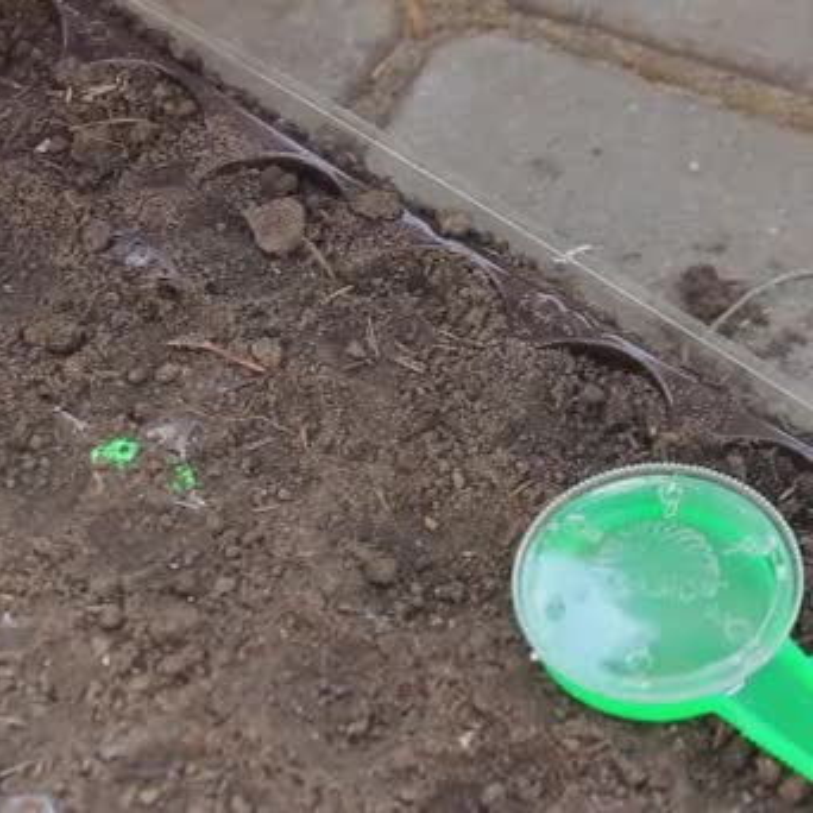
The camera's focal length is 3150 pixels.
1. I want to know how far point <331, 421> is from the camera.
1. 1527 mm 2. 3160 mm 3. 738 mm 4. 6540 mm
3
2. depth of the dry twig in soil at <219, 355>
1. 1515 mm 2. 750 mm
2
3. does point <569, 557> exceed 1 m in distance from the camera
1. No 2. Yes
1
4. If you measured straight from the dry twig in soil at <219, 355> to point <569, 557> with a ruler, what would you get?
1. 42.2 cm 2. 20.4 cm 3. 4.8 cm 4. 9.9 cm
4
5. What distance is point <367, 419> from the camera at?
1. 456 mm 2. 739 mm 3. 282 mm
2
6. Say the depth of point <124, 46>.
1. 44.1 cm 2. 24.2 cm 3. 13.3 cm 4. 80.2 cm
4
